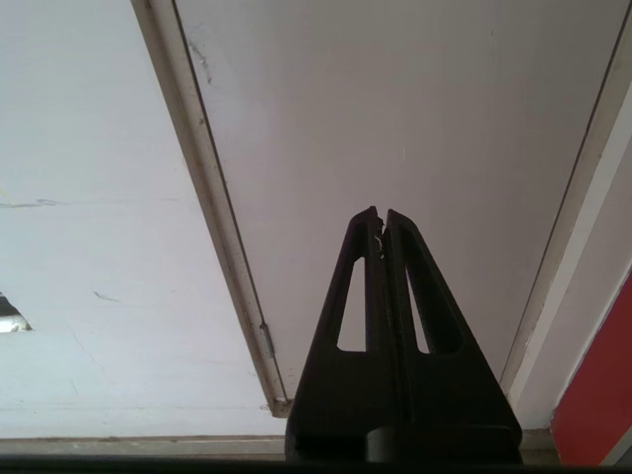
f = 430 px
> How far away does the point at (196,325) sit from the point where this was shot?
That's 80.8 cm.
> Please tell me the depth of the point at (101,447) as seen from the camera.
Close to 116.0 cm.
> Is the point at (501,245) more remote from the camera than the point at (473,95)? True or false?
True
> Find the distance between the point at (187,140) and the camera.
Looks like 57.3 cm.
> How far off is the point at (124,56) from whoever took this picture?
It's about 49.1 cm away.
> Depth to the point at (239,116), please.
Maybe 56.0 cm.
